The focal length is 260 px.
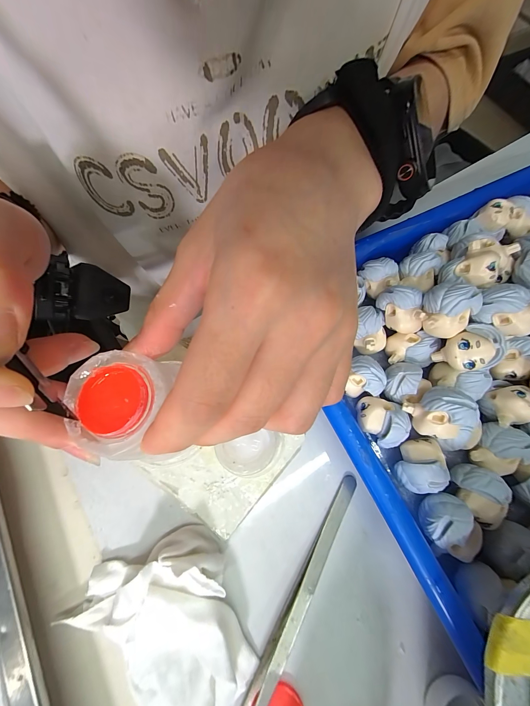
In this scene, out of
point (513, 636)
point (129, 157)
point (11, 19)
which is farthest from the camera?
point (129, 157)

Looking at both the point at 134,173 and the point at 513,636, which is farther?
the point at 134,173

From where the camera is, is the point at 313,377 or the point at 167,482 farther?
the point at 167,482

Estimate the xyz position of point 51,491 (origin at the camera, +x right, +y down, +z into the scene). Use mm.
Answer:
(-124, 80, 154)

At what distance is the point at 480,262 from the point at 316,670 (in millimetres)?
218

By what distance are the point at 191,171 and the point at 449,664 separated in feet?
1.01

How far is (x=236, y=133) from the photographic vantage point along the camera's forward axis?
0.17 m

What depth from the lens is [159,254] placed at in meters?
0.25

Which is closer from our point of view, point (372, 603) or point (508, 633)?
point (508, 633)

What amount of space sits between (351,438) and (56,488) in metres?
0.17

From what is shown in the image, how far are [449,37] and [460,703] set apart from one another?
35.4cm

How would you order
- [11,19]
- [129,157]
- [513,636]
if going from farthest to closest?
[129,157] → [11,19] → [513,636]

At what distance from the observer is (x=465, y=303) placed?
0.12m

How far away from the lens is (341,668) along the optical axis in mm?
129

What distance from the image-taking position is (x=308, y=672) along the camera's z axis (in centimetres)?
12.9

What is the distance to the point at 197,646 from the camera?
0.392ft

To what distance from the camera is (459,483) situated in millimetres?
132

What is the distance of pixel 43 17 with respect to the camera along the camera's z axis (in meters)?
0.12

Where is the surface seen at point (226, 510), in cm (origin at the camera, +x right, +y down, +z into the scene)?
(-2.1, 8.4, 14.1)

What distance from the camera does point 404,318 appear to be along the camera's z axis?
0.463 ft

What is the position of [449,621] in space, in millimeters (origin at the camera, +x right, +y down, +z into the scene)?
(78, 113, 112)

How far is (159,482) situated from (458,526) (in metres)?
0.15

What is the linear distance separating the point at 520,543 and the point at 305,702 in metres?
0.12
